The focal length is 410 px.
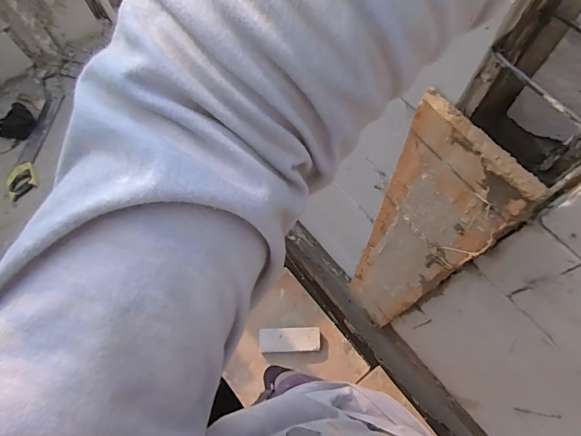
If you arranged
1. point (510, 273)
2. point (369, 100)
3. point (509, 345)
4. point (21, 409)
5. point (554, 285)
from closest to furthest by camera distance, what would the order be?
point (21, 409) → point (369, 100) → point (554, 285) → point (510, 273) → point (509, 345)

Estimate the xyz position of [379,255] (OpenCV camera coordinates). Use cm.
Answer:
(20.5, 8.7, 92.9)

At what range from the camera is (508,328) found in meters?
0.709

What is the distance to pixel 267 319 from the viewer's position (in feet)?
4.524

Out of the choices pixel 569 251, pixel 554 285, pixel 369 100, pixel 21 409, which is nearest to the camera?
pixel 21 409

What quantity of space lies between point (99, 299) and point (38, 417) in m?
0.037

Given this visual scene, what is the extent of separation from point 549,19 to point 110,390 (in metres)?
0.469

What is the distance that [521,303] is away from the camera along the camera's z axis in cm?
61.1

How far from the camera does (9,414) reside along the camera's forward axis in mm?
122

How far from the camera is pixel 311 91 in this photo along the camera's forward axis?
0.462 feet

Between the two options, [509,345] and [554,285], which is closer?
[554,285]

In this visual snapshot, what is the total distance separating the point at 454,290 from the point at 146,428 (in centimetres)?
74.4

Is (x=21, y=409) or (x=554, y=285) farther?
(x=554, y=285)

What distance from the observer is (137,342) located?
133 millimetres

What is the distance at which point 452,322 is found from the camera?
0.918m

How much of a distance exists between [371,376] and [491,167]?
3.603 ft

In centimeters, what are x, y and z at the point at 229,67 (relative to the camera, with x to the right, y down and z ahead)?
(-2.0, -4.9, 13.4)

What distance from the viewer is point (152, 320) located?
0.135m

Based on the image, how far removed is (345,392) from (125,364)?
45.3 centimetres

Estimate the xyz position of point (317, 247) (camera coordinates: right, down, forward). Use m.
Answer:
(0.104, 0.113, 1.557)

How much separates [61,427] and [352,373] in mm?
1340

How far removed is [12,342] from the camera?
13.1 cm

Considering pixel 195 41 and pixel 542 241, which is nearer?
pixel 195 41
